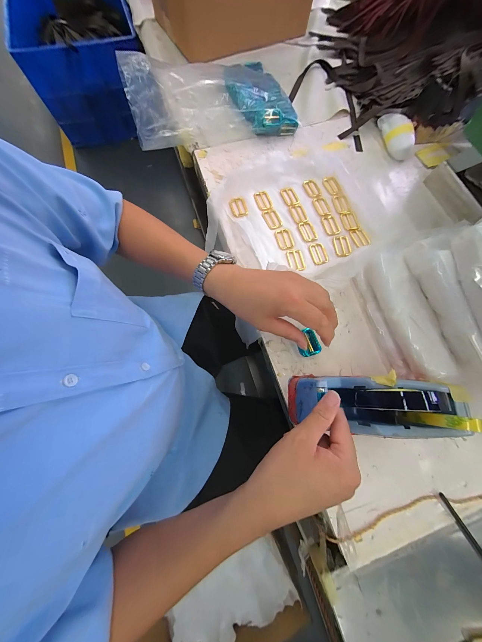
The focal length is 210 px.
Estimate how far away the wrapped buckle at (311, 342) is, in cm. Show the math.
Opposite edges: (308, 328), (308, 357)
Real size ≈ 4.9 cm
Size in pixels = 357 - 328 = 29 px
Depth = focal length * real size / size in pixels = 210 * 4.9 / 29 = 35.5 cm
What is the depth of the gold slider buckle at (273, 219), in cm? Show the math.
Opposite edges: (267, 210), (277, 229)
Real size ≈ 4.3 cm
Size in pixels = sqrt((277 - 267)^2 + (229 - 210)^2) = 21 px
Depth = focal length * real size / size in pixels = 210 * 4.3 / 21 = 43.0 cm
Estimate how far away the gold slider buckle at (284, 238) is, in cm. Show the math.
Opposite edges: (281, 229), (288, 250)
Real size ≈ 4.4 cm
Size in pixels = sqrt((288 - 281)^2 + (250 - 229)^2) = 22 px
Depth = focal length * real size / size in pixels = 210 * 4.4 / 22 = 42.0 cm
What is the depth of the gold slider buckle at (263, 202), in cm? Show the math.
Opposite edges: (259, 191), (266, 210)
Real size ≈ 4.2 cm
Size in pixels = sqrt((266 - 259)^2 + (210 - 191)^2) = 20 px
Depth = focal length * real size / size in pixels = 210 * 4.2 / 20 = 44.1 cm
